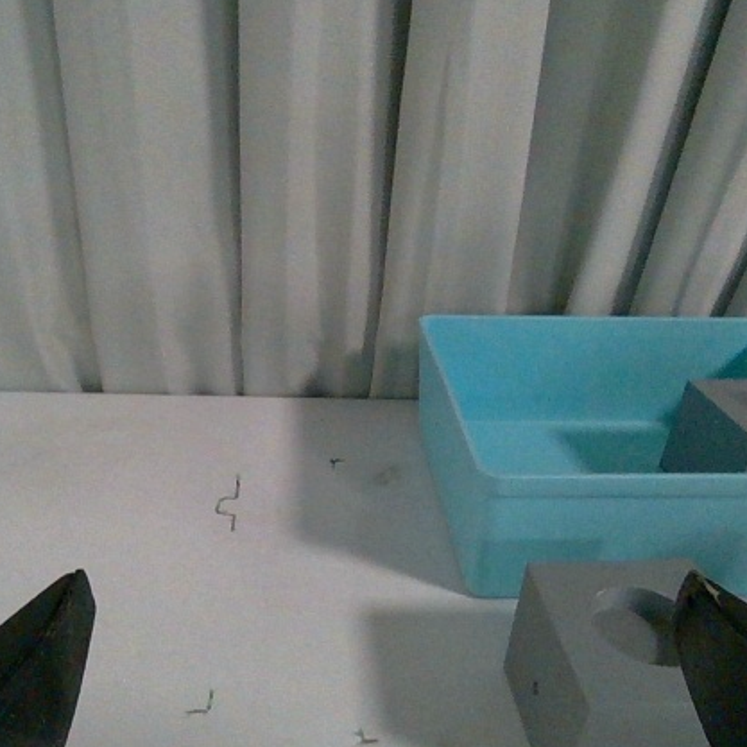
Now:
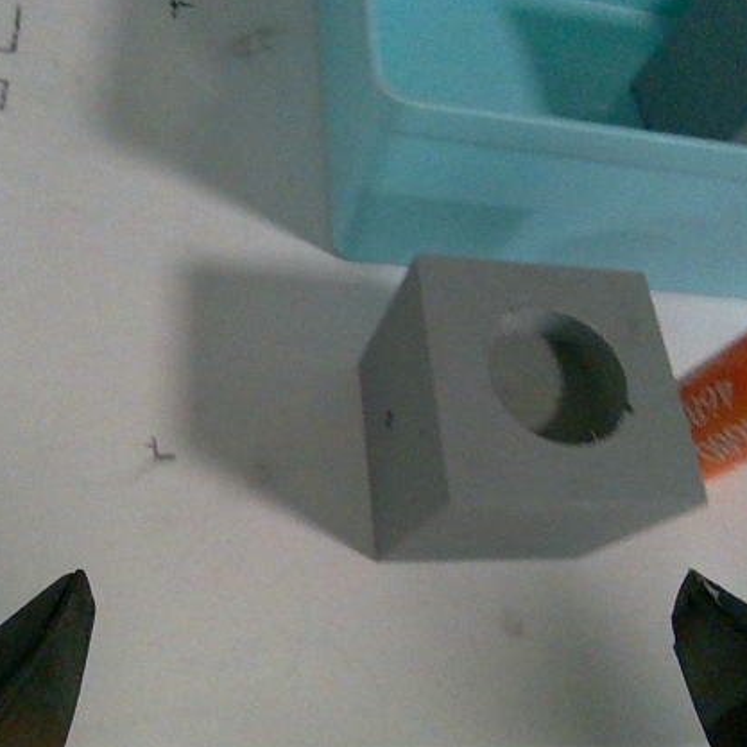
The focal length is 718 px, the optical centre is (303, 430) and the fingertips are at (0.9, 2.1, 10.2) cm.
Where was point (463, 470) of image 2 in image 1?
[594, 684]
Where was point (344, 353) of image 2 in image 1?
[491, 660]
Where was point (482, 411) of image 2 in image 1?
[599, 650]
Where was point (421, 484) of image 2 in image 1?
[568, 714]
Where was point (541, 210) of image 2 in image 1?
[610, 537]
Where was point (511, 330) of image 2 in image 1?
[608, 606]
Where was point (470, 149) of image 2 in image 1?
[550, 501]
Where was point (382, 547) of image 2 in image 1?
out of view
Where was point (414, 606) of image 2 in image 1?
out of view
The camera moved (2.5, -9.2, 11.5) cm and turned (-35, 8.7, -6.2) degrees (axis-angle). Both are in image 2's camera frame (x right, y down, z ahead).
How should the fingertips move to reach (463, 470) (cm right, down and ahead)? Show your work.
Match in image 1: (594, 684)
Lens distortion: small
Corrected for the turn = (594, 684) rotated by (35, -8.7, 6.2) degrees = (461, 252)
Parallax in y = 252 − 470 = -218 px
Pixels from centre = 252 − 430 = -178 px
Depth = (focal length × move down − pixels from centre × move ahead) / parallax = (718 × (-9.2) − (-178) × 11.5) / (-218) = (-6605.6 − (-2047)) / (-218) = -4558.6 / (-218) = 20.9 cm
Right of the camera = (x − centre x) × depth / focal length = (463 − 303) × 20.9 / 718 = 4.7 cm
Down from the camera = (y − centre y) × depth / focal length = (470 − 430) × 20.9 / 718 = 1.2 cm
Offset = (right, down, depth) − fingertips = (4.7, 1.2, 20.9) − (0.9, 2.1, 10.2) = (3.8, -0.9, 10.7) cm
Between the fingers? no
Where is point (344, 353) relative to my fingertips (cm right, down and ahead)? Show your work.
Match in image 1: (491, 660)
Lens distortion: small
Corrected for the turn = (491, 660) rotated by (35, -8.7, 6.2) degrees = (373, 220)
Parallax in y = 220 − 353 = -133 px
Pixels from centre = 220 − 430 = -210 px
Depth = (focal length × move down − pixels from centre × move ahead) / parallax = (718 × (-9.2) − (-210) × 11.5) / (-133) = (-6605.6 − (-2415)) / (-133) = -4190.6 / (-133) = 31.5 cm
Right of the camera = (x − centre x) × depth / focal length = (344 − 303) × 31.5 / 718 = 1.8 cm
Down from the camera = (y − centre y) × depth / focal length = (353 − 430) × 31.5 / 718 = -3.4 cm
Offset = (right, down, depth) − fingertips = (1.8, -3.4, 31.5) − (0.9, 2.1, 10.2) = (0.9, -5.5, 21.3) cm
Between the fingers? no
